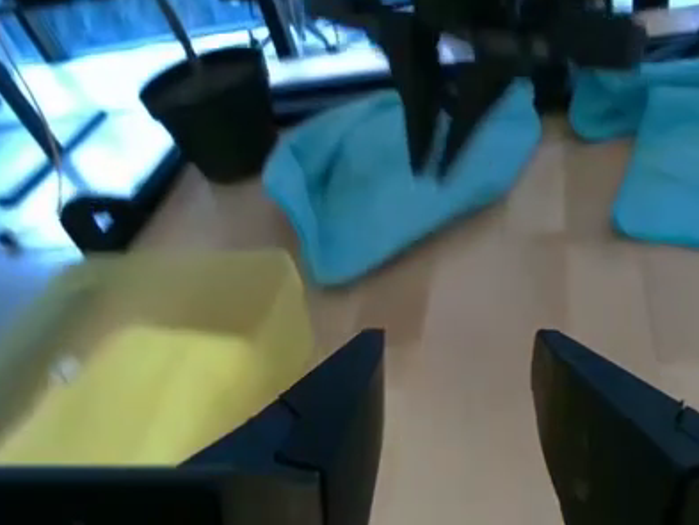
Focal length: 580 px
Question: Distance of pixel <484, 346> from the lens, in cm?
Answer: 35.3 cm

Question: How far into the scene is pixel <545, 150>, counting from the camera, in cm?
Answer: 48.3 cm

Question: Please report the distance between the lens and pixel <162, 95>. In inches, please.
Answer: 21.8 in

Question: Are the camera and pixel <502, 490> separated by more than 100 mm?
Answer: yep

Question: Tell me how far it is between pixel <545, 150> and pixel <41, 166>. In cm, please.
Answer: 295.5 cm

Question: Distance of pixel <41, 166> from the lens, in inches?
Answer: 114.8 in

